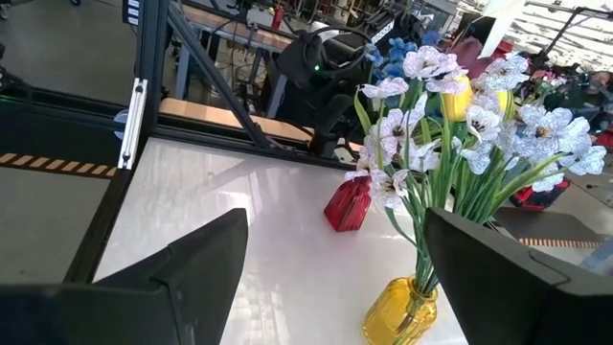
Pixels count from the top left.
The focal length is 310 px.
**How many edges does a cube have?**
A cube has 12 edges.

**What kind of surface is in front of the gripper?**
It is a shiny white tabletop.

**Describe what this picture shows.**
A gripper's two dark fingers reach over a white table towards a yellow glass vase of artificial flowers, with a small red object nearby and a cluttered workshop behind.

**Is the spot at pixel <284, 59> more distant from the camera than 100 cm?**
No

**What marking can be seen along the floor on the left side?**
There is a strip of diagonal stripes in dark and orange-tan colours.

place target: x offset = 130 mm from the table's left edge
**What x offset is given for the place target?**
130 mm

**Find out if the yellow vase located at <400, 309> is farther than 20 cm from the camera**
Yes

